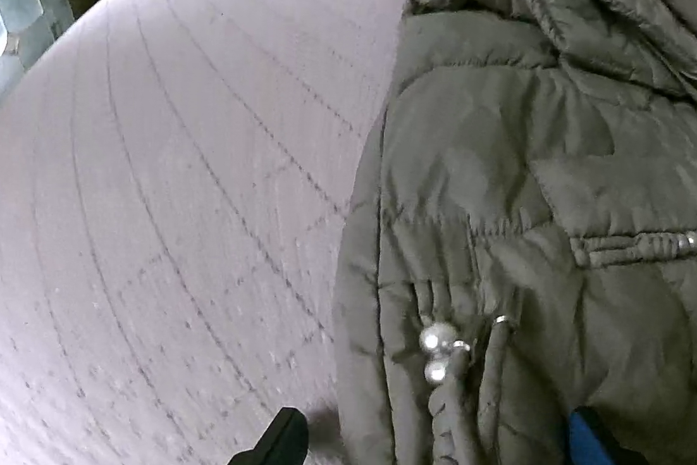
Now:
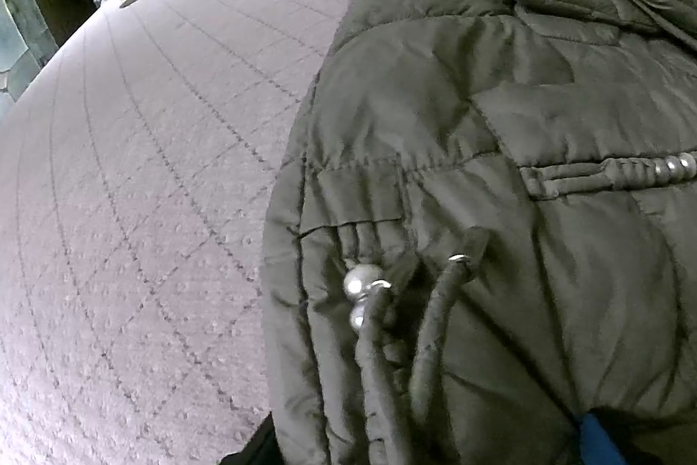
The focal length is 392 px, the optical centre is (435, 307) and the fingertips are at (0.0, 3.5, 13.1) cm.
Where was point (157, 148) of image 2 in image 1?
[199, 156]
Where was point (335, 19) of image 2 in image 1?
[386, 44]
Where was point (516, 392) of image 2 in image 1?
[554, 442]
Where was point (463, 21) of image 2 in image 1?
[521, 76]
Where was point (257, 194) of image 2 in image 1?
[314, 224]
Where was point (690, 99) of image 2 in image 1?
out of view
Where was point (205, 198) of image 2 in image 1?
[257, 220]
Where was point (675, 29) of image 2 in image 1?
out of view
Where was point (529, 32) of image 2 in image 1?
[577, 92]
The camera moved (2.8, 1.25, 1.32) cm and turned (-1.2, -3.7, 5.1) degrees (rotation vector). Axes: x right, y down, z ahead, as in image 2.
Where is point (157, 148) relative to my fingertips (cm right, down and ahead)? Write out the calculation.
Match in image 1: (199, 156)
Lens distortion: too large to triangulate
Depth by eye ~ 14.7 cm
Right of the camera ~ -13.9 cm
Down from the camera ~ -8.0 cm
From the fingertips = (right, down, depth) - fingertips = (-13.9, -8.0, 14.7) - (0.0, 3.5, 13.1) = (-13.9, -11.5, 1.6) cm
If I closed now, would that point be between the fingertips? no
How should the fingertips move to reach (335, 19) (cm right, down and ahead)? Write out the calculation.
Match in image 1: (386, 44)
Lens distortion: too large to triangulate
Depth by eye ~ 19.9 cm
Right of the camera ~ -6.5 cm
Down from the camera ~ -19.0 cm
From the fingertips = (right, down, depth) - fingertips = (-6.5, -19.0, 19.9) - (0.0, 3.5, 13.1) = (-6.5, -22.5, 6.8) cm
If I closed now, would that point be between the fingertips? no
